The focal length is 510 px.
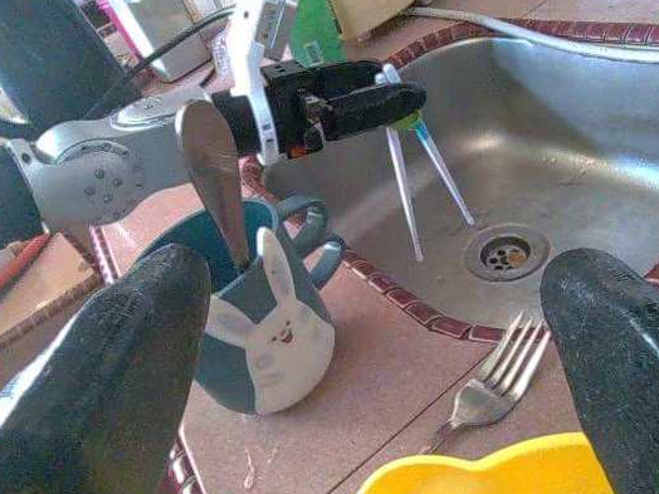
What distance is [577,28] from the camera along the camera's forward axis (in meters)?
0.48

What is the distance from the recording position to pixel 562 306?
0.09 m

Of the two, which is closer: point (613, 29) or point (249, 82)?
point (249, 82)

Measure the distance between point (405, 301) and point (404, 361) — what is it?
0.149 feet

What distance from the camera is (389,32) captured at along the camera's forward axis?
662 millimetres

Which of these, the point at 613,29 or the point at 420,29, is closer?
the point at 613,29

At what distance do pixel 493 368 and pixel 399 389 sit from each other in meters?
0.05

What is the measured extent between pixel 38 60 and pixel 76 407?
27.90 inches

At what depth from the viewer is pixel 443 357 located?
0.869ft

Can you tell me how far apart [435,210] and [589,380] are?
1.783 feet

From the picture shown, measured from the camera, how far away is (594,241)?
0.48m

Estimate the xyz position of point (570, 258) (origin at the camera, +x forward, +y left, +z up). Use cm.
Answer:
(9.1, -4.4, -0.2)

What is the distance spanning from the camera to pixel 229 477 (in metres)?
0.27

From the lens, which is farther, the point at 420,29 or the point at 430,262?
the point at 420,29

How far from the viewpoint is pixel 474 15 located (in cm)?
57.7

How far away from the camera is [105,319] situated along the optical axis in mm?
71

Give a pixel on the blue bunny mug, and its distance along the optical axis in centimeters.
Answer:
(263,331), 23.4 centimeters

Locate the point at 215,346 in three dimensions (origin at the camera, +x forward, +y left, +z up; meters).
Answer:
(0.223, 0.049, -0.043)
